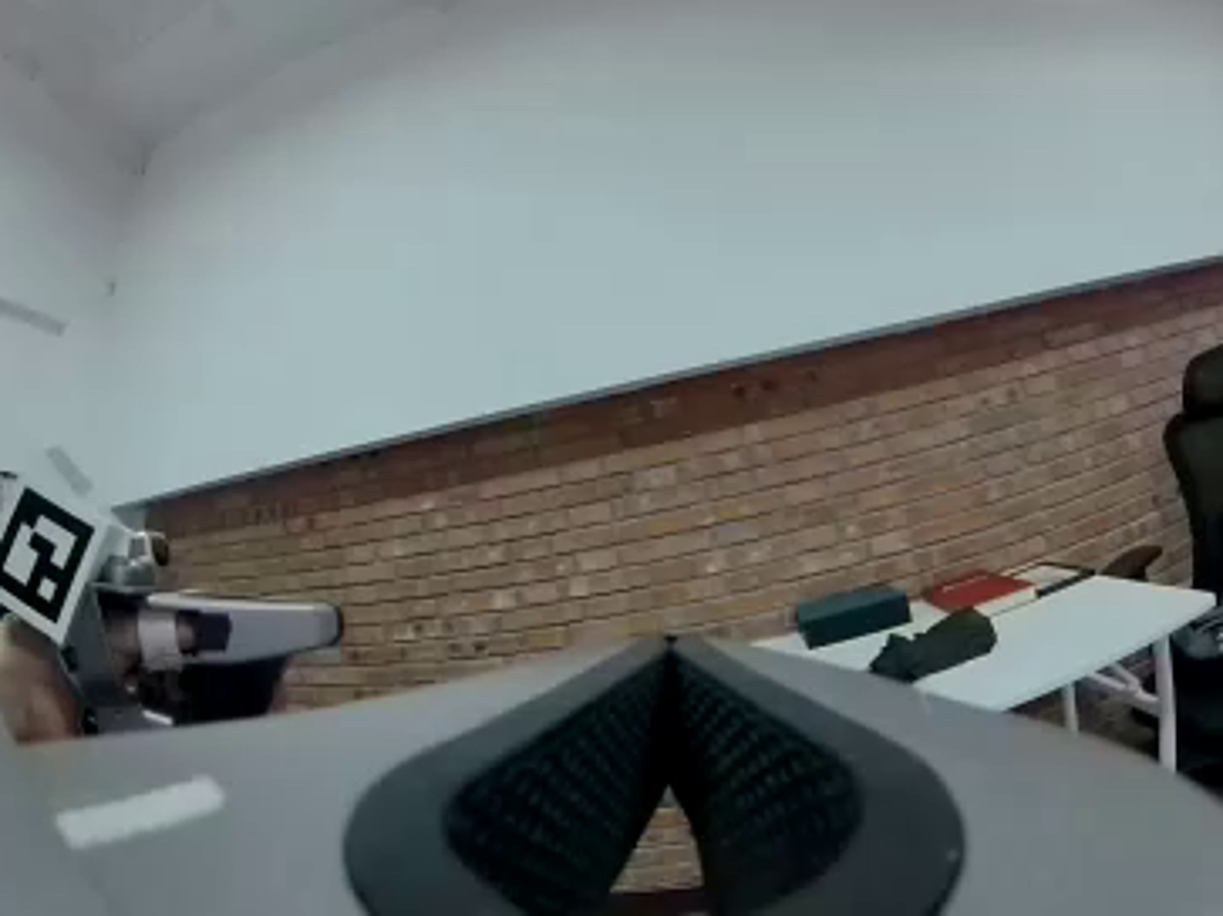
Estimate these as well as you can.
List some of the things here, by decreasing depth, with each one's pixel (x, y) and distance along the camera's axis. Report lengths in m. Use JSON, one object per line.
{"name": "dark green box", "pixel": [837, 617], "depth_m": 1.035}
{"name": "red book", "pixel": [968, 591], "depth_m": 1.009}
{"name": "black cloth", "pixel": [965, 634], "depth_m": 0.748}

